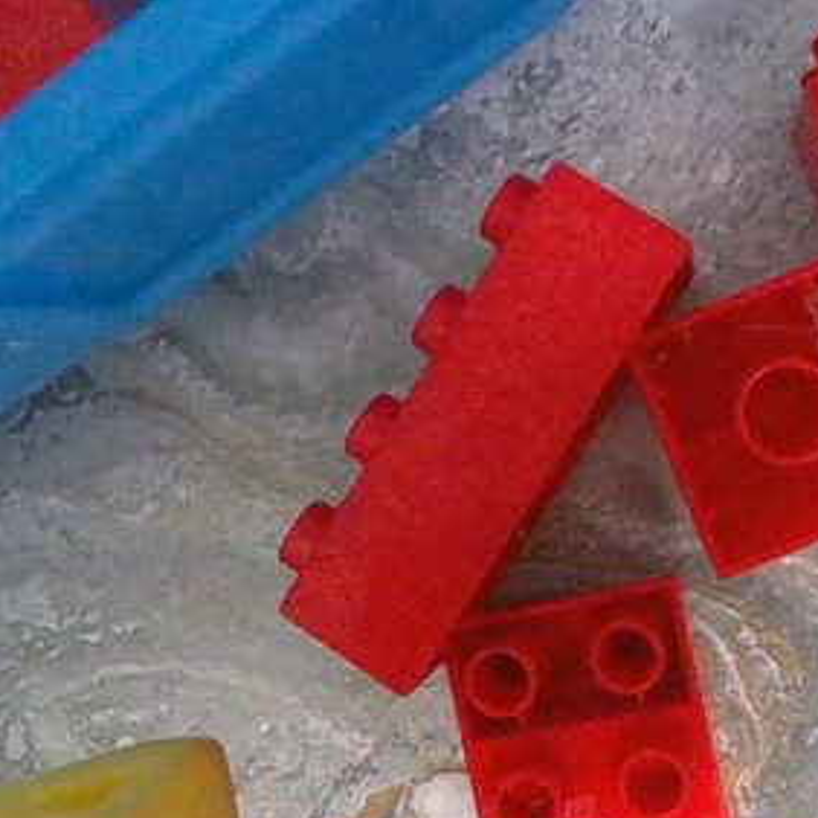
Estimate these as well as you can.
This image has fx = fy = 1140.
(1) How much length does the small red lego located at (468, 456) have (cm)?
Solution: 6.3
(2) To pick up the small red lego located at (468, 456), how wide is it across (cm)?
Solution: 2.0
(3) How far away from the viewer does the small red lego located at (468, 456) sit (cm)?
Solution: 13.4
